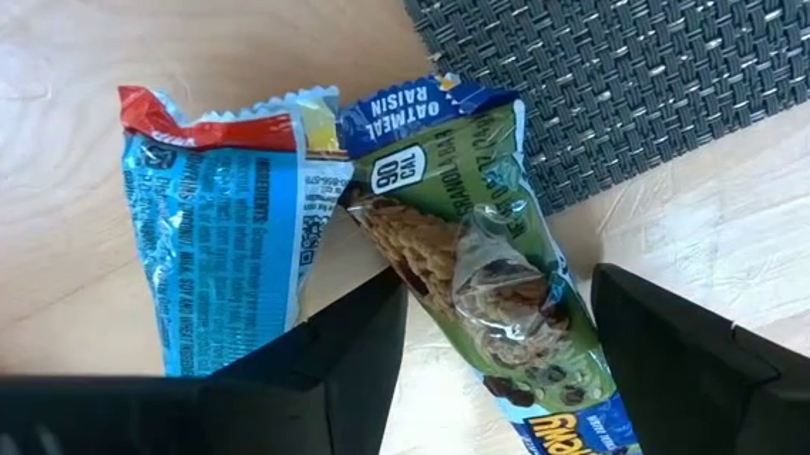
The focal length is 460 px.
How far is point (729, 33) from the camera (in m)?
0.087
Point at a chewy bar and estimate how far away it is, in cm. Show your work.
Pixel: (234, 184)
Edge pixels: (134, 231), (319, 227)
Apparent span = sqrt((319 - 134)^2 + (231 - 227)^2) = 185 px
Real span ≈ 2.9 cm
Distance = focal length * real span / apparent span = 460 * 2.9 / 185 = 7.2 cm
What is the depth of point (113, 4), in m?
0.076
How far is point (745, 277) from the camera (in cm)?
11.8
